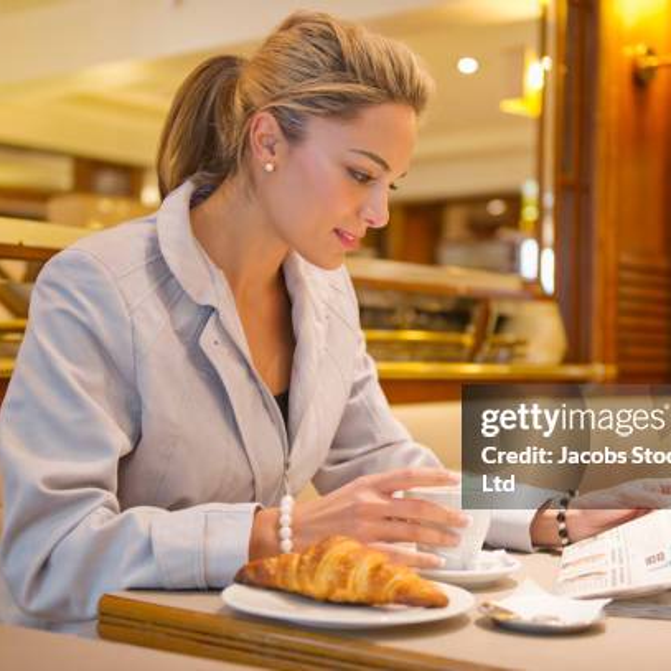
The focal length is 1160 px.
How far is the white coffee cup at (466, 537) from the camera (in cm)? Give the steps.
Endpoints: (407, 491), (475, 565)
True size ≈ 9.7 cm
Apparent size = sqrt((475 - 407)^2 + (565 - 491)^2) = 100 px
Depth = focal length * true size / apparent size = 1160 * 9.7 / 100 = 112.5 cm
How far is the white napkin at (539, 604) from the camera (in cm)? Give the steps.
Endpoints: (486, 601), (604, 613)
True size ≈ 9.5 cm
Apparent size = sqrt((604 - 486)^2 + (613 - 601)^2) = 119 px
Depth = focal length * true size / apparent size = 1160 * 9.5 / 119 = 92.6 cm
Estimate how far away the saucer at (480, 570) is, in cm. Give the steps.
Endpoints: (424, 573), (520, 564)
True size ≈ 9.1 cm
Apparent size = sqrt((520 - 424)^2 + (573 - 564)^2) = 96 px
Depth = focal length * true size / apparent size = 1160 * 9.1 / 96 = 110.0 cm
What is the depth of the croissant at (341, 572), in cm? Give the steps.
Endpoints: (236, 579), (444, 592)
True size ≈ 16.5 cm
Apparent size = sqrt((444 - 236)^2 + (592 - 579)^2) = 208 px
Depth = focal length * true size / apparent size = 1160 * 16.5 / 208 = 92.0 cm
